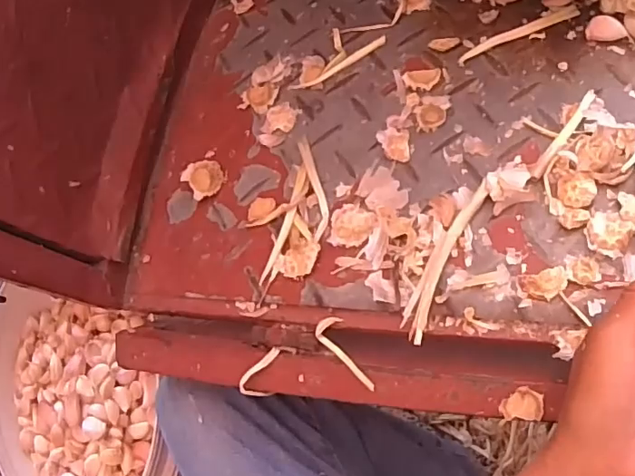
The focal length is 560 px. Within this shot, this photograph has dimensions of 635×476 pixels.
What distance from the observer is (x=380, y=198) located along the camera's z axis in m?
0.34

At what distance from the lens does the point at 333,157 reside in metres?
0.36

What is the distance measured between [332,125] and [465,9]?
0.12 m

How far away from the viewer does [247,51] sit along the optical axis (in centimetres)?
41.7

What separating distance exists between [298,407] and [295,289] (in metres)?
0.12

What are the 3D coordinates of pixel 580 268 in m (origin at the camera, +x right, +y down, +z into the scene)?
(0.142, 0.015, 0.279)

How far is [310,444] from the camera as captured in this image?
0.39 metres

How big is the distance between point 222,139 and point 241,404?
185mm

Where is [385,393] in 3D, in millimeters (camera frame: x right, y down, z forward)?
(37, 88, 308)

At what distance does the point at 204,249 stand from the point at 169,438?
14.4 cm

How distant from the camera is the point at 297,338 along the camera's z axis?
329 mm

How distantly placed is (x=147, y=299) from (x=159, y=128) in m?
0.12

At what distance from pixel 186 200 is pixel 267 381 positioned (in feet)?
0.46

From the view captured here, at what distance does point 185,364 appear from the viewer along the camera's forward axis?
356 millimetres

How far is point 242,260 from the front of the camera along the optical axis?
35.7cm

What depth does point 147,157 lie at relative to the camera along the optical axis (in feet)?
1.29

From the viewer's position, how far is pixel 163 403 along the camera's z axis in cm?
39.8

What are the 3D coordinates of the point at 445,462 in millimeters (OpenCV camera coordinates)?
(121, 224, 517)
